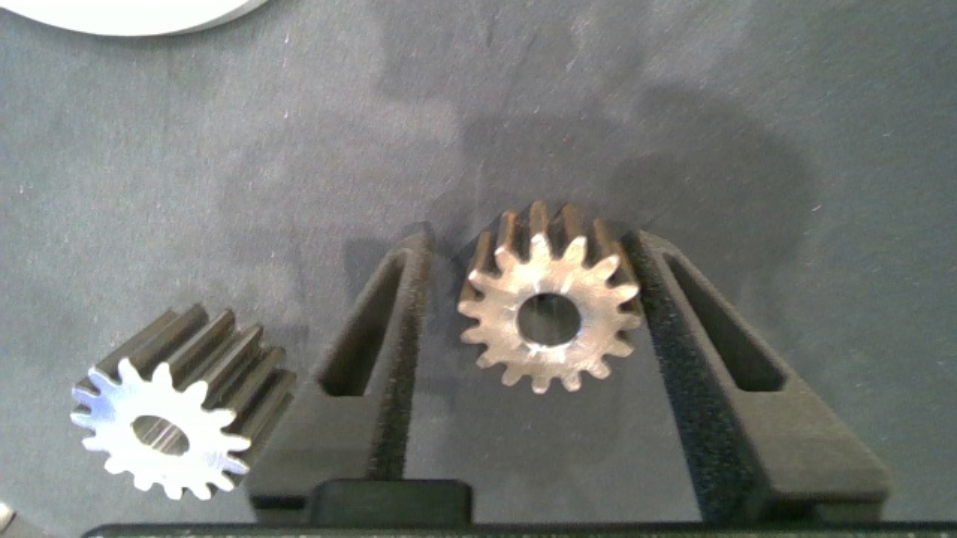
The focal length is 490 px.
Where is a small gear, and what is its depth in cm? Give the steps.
Location: (554, 271)
Edges: (467, 276), (639, 321)
Span in pixels = √((639 - 467)² + (321 - 276)²) = 178 px
True span ≈ 4.0 cm
Distance from the camera = focal length · true span / span in pixels = 490 · 4.0 / 178 = 11.0 cm
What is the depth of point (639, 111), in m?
0.114
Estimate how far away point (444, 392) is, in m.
0.155
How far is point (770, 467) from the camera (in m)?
0.065
